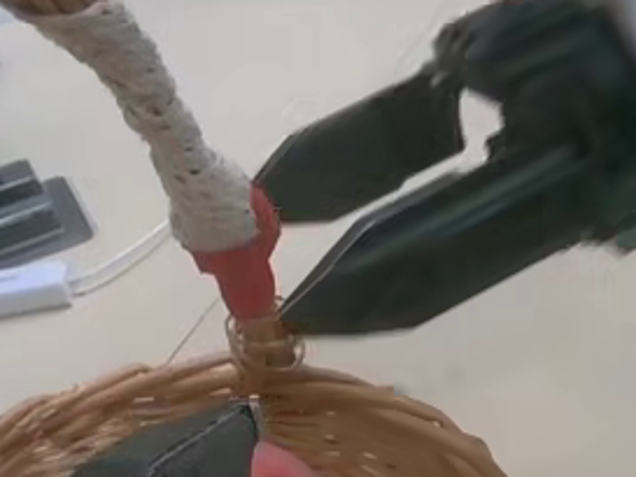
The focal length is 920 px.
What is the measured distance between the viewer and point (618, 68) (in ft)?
0.643

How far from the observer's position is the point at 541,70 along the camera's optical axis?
200mm

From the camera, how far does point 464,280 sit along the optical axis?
20.9cm

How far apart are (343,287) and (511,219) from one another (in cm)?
4.5

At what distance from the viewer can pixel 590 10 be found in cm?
20.3

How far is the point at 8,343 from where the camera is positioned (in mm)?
489

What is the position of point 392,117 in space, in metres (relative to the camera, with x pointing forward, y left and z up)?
(0.259, -0.021, 0.033)

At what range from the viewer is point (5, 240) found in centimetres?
55.4

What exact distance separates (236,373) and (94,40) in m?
0.124

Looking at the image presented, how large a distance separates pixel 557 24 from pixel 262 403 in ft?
0.474

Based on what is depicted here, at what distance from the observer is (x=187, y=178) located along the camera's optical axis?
0.203 metres

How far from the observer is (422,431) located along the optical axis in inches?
10.22

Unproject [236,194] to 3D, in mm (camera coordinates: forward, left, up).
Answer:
(210, 17, 9)

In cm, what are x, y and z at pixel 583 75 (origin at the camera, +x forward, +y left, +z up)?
(19.5, -5.7, 3.5)

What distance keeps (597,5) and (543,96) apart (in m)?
0.024

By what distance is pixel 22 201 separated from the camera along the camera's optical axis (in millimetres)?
577
